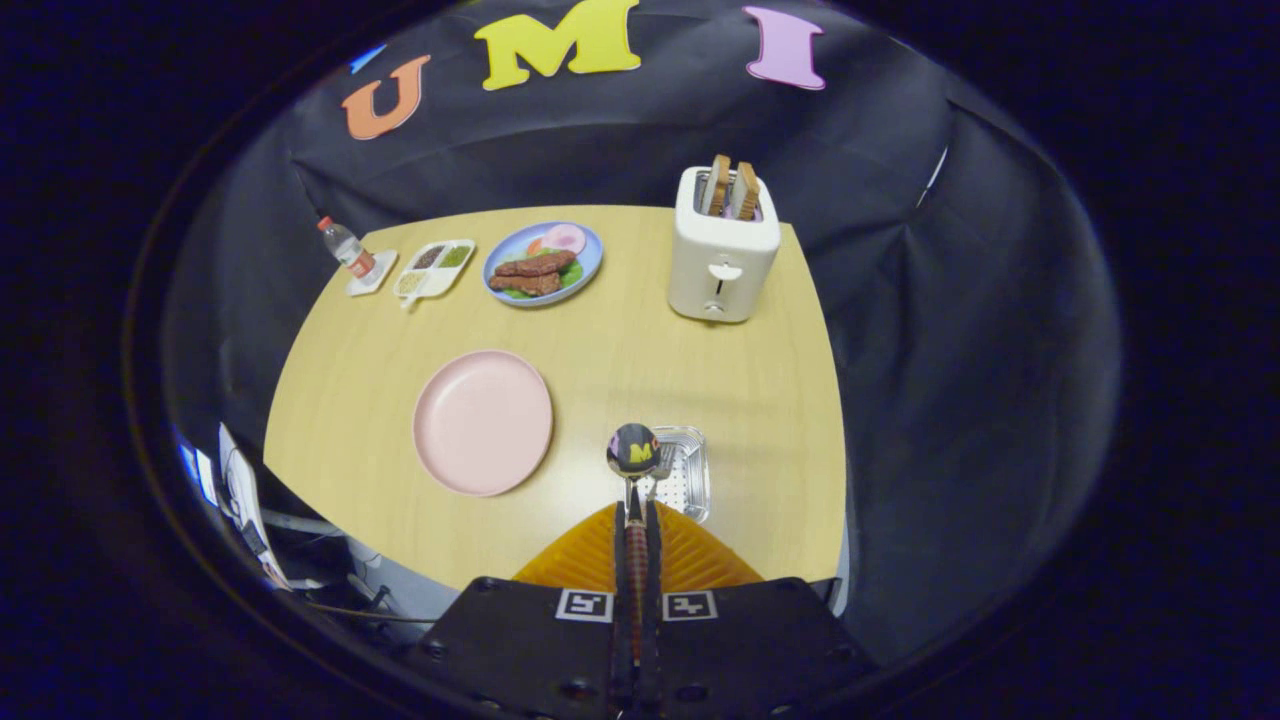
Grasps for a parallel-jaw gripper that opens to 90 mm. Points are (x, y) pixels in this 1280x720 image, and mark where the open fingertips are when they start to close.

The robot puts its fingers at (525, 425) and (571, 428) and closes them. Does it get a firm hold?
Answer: Yes

